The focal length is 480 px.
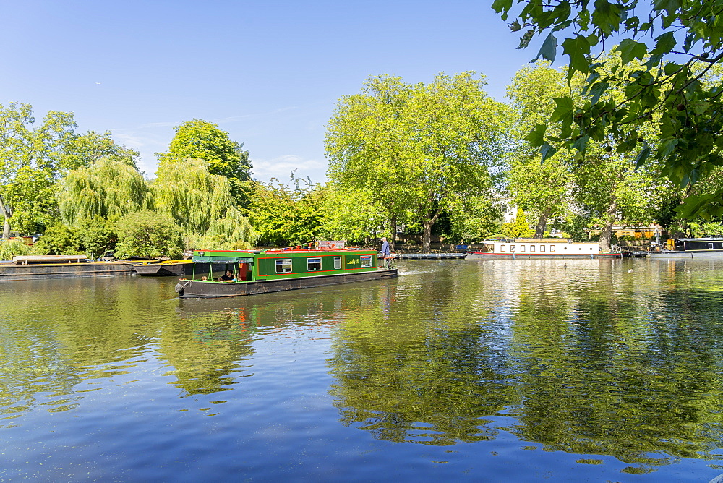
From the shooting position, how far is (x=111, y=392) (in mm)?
9734

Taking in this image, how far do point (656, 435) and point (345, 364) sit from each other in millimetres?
6320

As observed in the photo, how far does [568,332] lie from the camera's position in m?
14.3

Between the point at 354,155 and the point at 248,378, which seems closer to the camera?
the point at 248,378

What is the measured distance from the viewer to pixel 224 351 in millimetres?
13031

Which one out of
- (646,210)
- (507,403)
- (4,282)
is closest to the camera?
(507,403)

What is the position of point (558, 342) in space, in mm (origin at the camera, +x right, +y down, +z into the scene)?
(5338, 2733, 13102)

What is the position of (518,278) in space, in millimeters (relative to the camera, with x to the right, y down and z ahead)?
(10481, 2493, 32375)

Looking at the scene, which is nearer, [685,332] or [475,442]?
[475,442]

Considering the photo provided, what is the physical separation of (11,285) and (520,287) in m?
31.9

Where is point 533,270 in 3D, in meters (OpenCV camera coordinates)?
(14.21, 2.35, 39.84)

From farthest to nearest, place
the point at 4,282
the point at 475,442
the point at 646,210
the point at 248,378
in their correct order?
the point at 646,210 → the point at 4,282 → the point at 248,378 → the point at 475,442

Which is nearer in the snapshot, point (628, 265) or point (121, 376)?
point (121, 376)

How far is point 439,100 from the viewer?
199 feet

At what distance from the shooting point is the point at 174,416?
833 cm

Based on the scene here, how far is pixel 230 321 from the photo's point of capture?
17.7 m

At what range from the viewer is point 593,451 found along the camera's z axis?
21.7 feet

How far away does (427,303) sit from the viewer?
21422mm

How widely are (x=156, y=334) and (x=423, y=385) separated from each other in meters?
9.81

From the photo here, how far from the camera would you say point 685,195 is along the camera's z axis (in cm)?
6034

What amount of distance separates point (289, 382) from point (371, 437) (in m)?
3.25

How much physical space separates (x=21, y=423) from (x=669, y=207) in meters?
69.4

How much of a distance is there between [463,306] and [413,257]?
40.9 m
